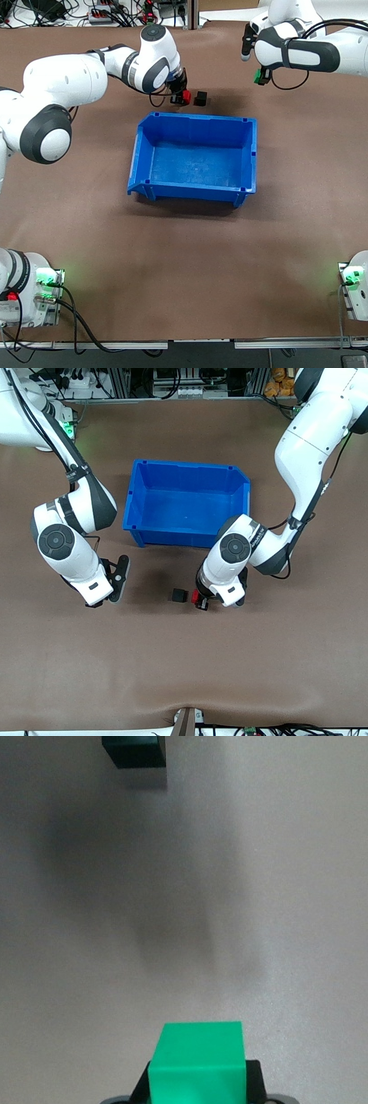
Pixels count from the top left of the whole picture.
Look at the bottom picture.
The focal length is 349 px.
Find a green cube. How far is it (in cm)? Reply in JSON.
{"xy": [200, 1095], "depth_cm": 12.6}
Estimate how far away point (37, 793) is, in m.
0.245
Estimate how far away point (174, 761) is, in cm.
24.4
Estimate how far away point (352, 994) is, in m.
0.261
